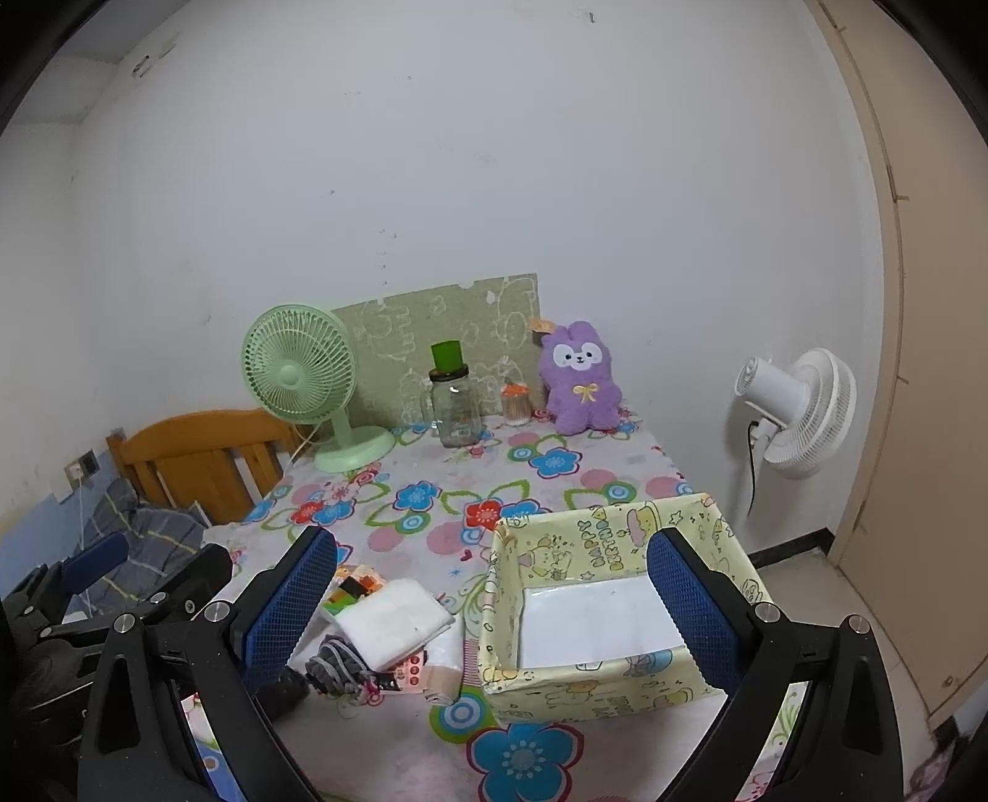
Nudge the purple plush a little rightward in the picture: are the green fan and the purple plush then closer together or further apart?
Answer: Further apart
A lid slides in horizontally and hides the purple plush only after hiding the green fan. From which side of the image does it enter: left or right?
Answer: Left
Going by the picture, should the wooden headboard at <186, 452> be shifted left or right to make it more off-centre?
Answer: Left
